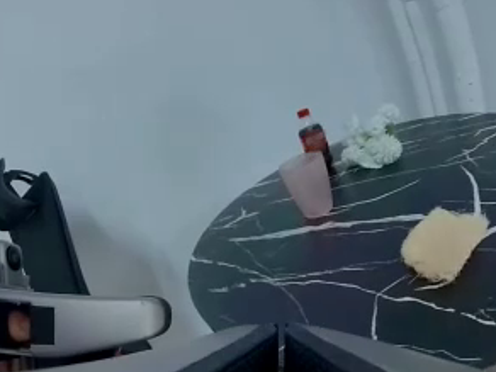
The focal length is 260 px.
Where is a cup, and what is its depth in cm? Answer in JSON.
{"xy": [306, 180], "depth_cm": 40.0}
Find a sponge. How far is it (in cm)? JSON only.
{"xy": [442, 242], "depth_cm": 22.5}
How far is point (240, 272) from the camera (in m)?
0.370
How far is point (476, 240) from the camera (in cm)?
20.8
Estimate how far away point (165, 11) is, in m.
0.760
